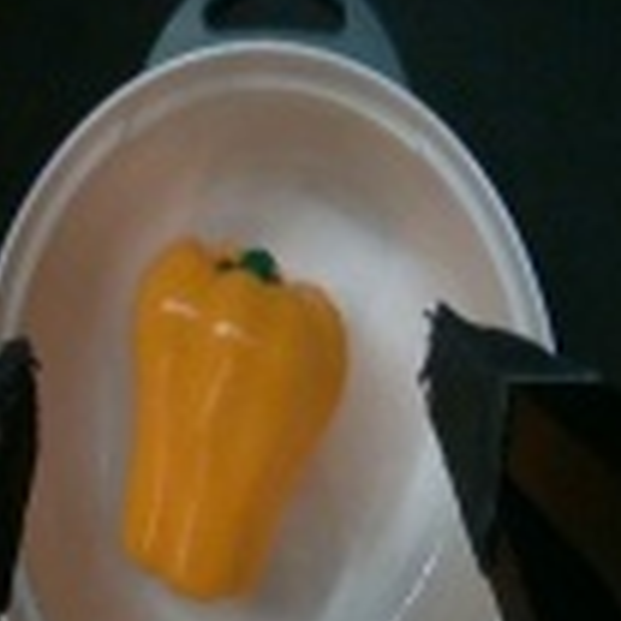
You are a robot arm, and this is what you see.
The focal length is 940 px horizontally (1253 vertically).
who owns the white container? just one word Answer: unknown
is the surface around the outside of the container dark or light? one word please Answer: dark
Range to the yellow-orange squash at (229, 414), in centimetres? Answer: about 18.3 centimeters
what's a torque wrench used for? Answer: it's used to tighten a bolt or nut to a specific torque.
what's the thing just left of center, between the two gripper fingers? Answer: it looks like a yellow-orange bell pepper with a bit of green stem, possibly a toy one.
